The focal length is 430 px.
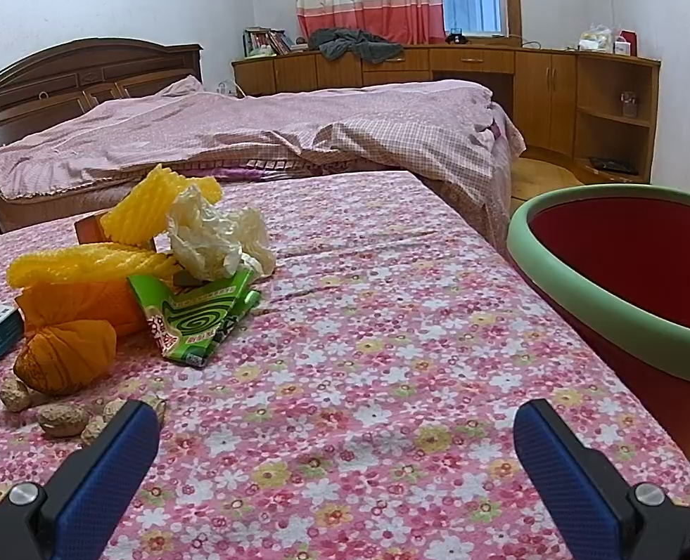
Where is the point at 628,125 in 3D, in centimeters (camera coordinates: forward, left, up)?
(206.6, -170.7, 92.6)

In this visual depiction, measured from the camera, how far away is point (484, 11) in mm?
2918

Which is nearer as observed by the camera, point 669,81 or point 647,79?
point 669,81

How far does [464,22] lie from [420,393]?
3673 mm

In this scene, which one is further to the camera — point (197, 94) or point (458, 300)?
point (197, 94)

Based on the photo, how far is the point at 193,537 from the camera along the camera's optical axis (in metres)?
0.119

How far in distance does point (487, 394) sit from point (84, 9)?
2.871m

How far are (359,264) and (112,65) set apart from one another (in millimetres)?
2690

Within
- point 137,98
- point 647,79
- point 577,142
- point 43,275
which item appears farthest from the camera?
point 577,142

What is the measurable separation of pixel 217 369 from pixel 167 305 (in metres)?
0.058

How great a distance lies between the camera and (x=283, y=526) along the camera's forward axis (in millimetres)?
125

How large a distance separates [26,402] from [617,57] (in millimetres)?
2621

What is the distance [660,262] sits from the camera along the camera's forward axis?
1.145 feet

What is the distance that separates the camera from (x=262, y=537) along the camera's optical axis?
12.1 cm

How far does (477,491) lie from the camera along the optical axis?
13.0cm

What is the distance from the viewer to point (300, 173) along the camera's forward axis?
0.898 metres

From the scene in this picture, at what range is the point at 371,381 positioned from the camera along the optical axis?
18.7 cm

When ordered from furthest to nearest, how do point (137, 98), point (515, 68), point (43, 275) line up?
point (515, 68) → point (137, 98) → point (43, 275)

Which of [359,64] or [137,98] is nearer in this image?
[137,98]

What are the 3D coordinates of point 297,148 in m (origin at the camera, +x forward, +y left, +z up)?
(0.883, 0.100, 0.279)

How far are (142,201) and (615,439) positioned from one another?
0.271 meters

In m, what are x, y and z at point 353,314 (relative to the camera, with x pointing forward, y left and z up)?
(0.235, -0.005, -0.019)

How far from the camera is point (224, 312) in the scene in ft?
0.729
